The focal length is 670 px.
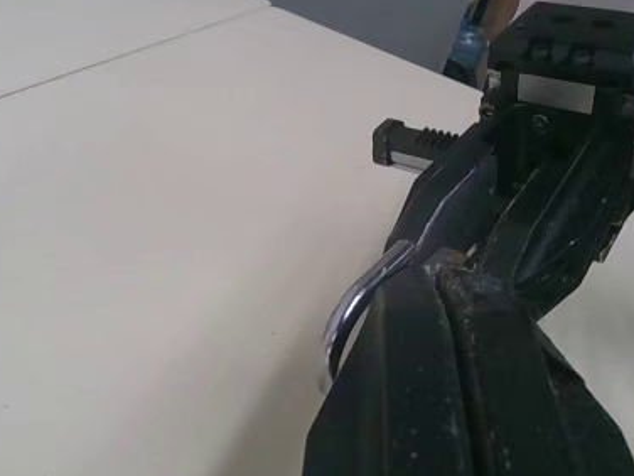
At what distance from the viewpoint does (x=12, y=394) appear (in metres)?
0.210

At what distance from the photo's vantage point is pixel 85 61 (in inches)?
16.08

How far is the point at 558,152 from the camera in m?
0.152

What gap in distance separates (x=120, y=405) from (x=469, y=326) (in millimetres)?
171

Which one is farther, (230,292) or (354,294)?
(230,292)

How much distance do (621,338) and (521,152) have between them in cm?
20.9

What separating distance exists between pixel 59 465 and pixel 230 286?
0.101m

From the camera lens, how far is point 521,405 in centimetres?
6.2

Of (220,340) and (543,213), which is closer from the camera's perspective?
(543,213)

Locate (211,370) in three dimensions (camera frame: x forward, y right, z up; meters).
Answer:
(0.238, -0.037, -0.047)

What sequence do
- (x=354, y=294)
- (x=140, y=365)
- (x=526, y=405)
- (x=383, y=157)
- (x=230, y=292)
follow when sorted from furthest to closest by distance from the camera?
(x=230, y=292) > (x=140, y=365) > (x=383, y=157) > (x=354, y=294) > (x=526, y=405)

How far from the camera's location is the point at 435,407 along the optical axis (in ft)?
0.207

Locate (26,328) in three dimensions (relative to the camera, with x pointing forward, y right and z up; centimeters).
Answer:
(23.2, -9.7, -3.0)

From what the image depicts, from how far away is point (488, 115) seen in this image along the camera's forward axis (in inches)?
6.28

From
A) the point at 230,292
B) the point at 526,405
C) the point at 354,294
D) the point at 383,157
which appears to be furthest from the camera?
the point at 230,292

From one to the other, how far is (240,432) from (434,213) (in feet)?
0.400

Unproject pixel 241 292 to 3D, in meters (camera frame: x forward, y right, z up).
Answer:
(0.276, -0.030, -0.022)

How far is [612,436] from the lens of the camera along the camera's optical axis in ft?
0.209

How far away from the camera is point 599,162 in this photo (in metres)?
0.140

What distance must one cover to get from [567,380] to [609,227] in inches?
3.57

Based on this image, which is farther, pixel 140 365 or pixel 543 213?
pixel 140 365

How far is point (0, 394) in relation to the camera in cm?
20.9
